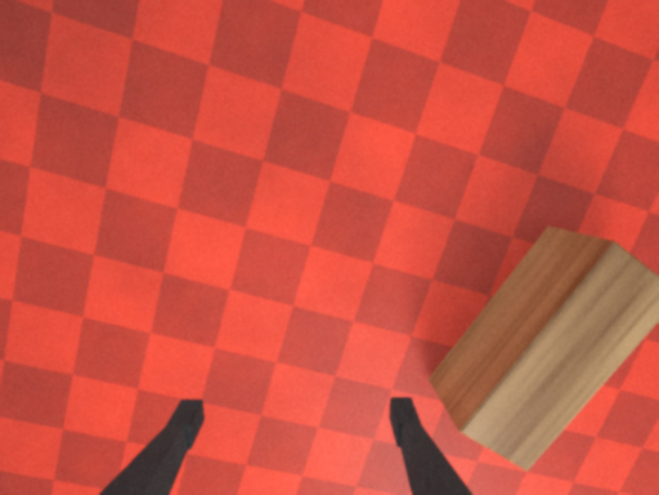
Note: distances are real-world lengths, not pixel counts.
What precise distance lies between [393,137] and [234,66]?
0.070 metres

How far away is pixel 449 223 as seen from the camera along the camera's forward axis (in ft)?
0.528

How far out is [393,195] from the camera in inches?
6.16

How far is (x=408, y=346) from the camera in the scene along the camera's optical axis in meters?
0.173

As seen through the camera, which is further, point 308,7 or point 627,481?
point 627,481

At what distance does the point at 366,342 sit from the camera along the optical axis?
0.171m

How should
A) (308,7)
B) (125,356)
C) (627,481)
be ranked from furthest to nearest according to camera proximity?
(627,481), (125,356), (308,7)

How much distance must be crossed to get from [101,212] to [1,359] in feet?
0.275

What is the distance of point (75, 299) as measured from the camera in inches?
6.17

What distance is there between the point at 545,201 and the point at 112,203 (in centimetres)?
19.0

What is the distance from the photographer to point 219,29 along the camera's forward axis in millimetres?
138

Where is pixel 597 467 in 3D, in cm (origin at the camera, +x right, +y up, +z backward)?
(14.9, -12.2, -19.6)

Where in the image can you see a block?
(546, 343)

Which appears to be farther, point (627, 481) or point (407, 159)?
point (627, 481)

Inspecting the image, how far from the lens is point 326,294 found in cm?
16.4

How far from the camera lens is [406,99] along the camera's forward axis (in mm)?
148

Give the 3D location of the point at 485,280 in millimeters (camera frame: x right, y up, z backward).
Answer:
(74, -16, -168)

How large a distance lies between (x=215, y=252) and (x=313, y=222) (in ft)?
0.148
